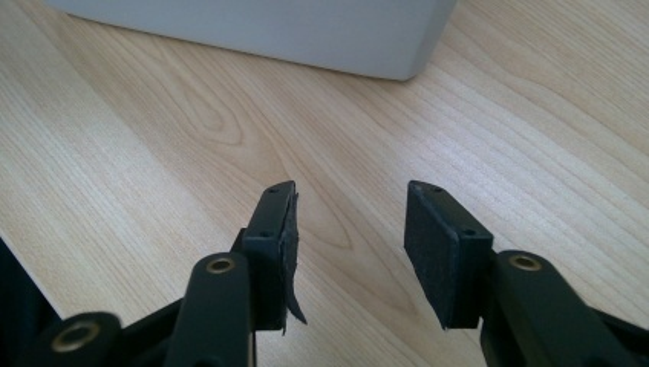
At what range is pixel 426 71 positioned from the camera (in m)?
0.174

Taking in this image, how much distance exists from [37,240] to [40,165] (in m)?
0.039

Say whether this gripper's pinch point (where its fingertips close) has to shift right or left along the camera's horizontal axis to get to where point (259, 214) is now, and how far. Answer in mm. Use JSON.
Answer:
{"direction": "left", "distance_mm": 25}

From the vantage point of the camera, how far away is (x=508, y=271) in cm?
6.5

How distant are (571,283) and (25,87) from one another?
29.6 cm

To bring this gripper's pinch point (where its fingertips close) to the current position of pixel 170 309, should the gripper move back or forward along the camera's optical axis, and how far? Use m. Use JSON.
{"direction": "back", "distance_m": 0.045}

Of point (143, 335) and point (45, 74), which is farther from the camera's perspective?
point (45, 74)

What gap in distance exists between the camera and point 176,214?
0.540ft

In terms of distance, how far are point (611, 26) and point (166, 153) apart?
9.53 inches

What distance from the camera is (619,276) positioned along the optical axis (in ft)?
0.483

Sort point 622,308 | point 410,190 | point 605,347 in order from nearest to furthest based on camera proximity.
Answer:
point 605,347
point 410,190
point 622,308

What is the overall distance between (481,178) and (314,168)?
0.081 m

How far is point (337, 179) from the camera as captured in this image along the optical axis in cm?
16.4

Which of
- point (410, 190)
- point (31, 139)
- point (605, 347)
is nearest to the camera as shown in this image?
point (605, 347)

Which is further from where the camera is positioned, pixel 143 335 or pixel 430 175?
pixel 430 175

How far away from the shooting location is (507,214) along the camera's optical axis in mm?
156

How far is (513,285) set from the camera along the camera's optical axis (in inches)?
2.42

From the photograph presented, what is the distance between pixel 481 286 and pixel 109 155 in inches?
7.16

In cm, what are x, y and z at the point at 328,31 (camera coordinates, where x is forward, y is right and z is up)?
(14.6, 0.2, 6.7)

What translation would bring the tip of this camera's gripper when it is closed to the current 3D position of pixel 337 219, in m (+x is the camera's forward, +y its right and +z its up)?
(0.047, -0.002, -0.011)

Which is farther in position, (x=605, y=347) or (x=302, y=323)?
(x=302, y=323)

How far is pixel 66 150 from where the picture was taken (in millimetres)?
175

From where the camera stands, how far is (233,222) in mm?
162

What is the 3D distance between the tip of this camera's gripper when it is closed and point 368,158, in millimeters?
58

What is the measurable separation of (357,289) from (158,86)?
150mm

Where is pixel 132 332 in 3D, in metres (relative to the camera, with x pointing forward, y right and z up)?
(0.060, -0.035, -0.027)

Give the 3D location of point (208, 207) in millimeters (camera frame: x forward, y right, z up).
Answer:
(165, -57, -12)
